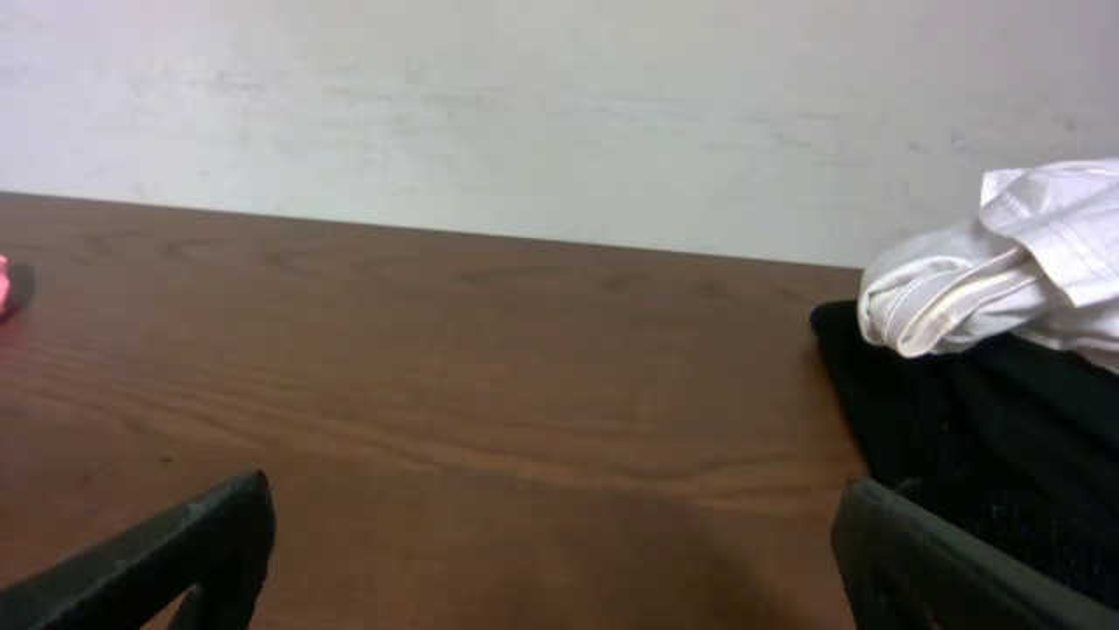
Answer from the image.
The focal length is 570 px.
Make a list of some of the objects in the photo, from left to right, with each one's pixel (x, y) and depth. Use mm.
1. black cloth: [1013, 441]; 262 mm
2. white cloth: [1037, 261]; 263 mm

